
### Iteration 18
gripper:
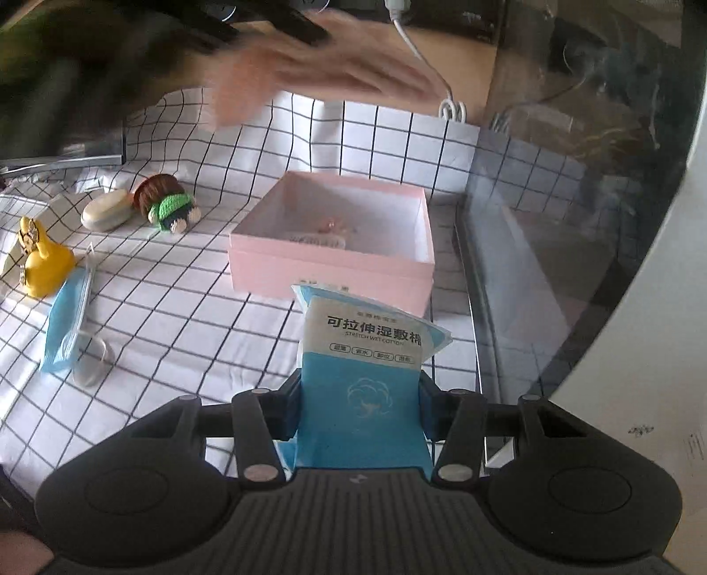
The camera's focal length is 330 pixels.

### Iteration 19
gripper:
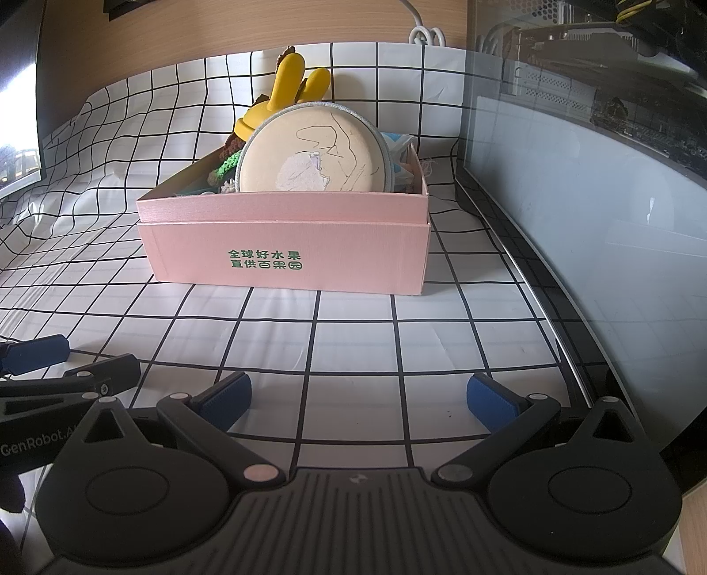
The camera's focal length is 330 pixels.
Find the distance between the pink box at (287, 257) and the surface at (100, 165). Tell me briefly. About 40 centimetres.
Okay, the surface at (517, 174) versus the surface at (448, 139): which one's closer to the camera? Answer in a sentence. The surface at (517, 174) is the nearer one.
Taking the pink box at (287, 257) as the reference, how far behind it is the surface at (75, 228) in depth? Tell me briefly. 14 centimetres, approximately.
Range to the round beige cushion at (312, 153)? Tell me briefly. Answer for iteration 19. 20 centimetres.
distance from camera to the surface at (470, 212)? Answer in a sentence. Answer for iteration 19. The surface at (470, 212) sits about 31 centimetres away.
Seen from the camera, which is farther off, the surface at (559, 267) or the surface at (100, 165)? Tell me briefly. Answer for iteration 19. The surface at (100, 165).
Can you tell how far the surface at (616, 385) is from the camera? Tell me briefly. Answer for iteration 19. Somewhere near 11 centimetres.
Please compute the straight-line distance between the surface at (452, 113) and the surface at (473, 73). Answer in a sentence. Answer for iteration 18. I'd say 8 centimetres.
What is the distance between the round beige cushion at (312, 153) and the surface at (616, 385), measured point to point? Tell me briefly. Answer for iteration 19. Estimated: 22 centimetres.
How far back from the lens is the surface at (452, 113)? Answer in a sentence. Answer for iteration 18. Its depth is about 39 centimetres.
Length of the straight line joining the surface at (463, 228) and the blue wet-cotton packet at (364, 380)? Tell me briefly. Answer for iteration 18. Just about 37 centimetres.
